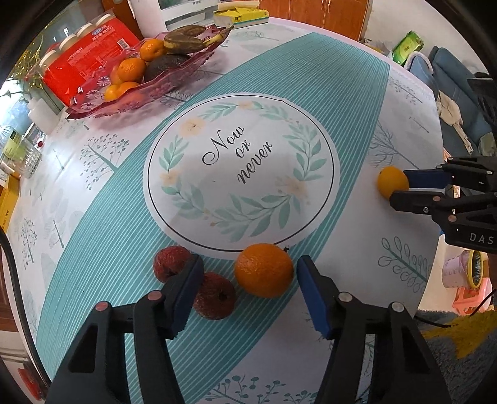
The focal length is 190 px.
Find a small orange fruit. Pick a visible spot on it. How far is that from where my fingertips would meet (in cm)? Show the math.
Where the fingertips would meet: at (246, 260), depth ~ 13.1 cm
Small orange fruit: at (263, 267), depth ~ 10.8 cm
Forward = object depth - fingertip depth = 10.8 - 13.1 = -2.3 cm
Right of the fingertips ~ 1.0 cm
Down from the fingertips ~ -0.2 cm
Straight-line distance = sqrt(forward**2 + right**2 + down**2) = sqrt((-2.3)**2 + 1.0**2 + (-0.2)**2) = 2.5 cm
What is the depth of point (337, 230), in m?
0.151
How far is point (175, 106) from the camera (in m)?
0.219
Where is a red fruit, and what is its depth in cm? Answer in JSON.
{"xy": [216, 296], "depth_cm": 11.4}
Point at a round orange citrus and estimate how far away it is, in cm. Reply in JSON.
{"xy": [132, 69], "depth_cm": 17.5}
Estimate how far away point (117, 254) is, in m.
0.152
